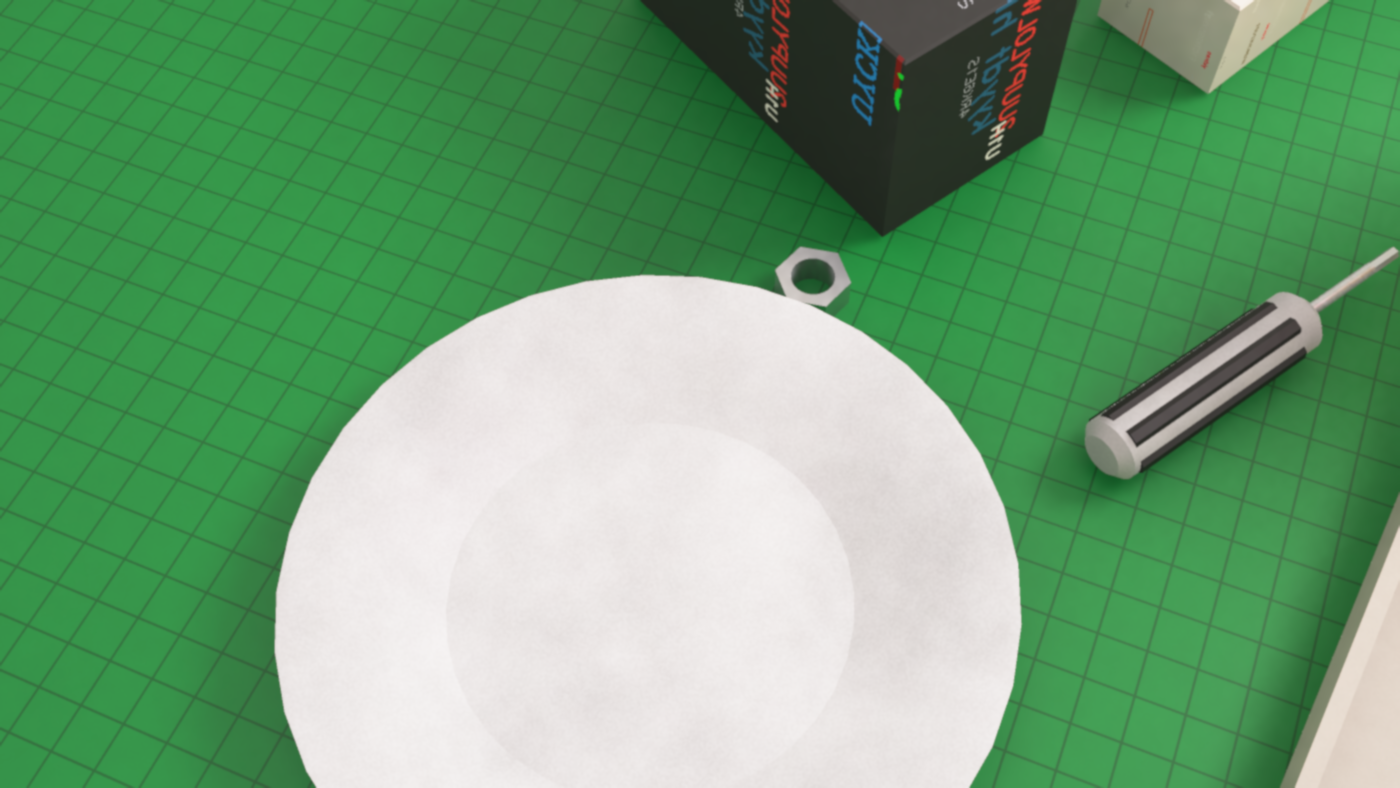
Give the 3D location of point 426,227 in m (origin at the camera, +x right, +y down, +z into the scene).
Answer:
(-0.083, -0.051, 0.462)

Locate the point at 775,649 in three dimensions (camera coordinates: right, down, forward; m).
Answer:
(0.019, 0.065, 0.384)

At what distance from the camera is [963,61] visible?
41.0cm

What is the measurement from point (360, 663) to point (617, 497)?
8.0 centimetres

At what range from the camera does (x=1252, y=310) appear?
423 mm

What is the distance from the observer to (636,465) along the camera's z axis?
0.413m

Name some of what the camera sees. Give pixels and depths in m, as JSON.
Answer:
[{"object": "nut", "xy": [818, 270], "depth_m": 0.445}]

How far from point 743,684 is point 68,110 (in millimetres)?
293

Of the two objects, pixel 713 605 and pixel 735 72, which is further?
pixel 735 72

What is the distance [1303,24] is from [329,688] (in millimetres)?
370

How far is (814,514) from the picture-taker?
0.404 m

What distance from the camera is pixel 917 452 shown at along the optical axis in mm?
401

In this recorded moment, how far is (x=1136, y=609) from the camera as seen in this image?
0.392 metres

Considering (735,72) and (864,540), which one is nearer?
(864,540)

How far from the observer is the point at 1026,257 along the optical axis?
0.451m

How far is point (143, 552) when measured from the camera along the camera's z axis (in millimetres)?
407

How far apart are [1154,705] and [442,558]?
186 millimetres

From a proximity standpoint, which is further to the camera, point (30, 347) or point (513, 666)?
point (30, 347)
